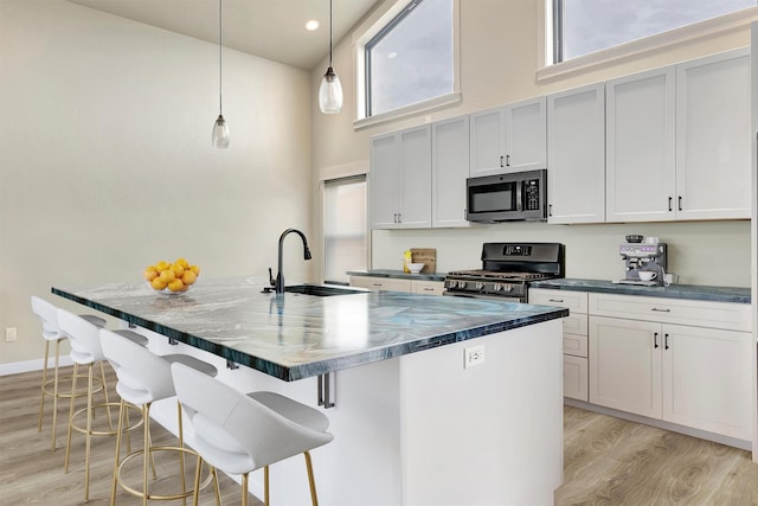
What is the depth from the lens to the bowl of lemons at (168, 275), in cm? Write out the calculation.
Edges: (144, 278), (200, 270)
Real size parallel to the image plane ~ 31.3 cm
Apparent size = sqrt((200 - 144)**2 + (278 - 270)**2) = 57 px
Focal length ~ 510 px
Depth = focal length * real size / apparent size = 510 * 31.3 / 57 = 280.1 cm
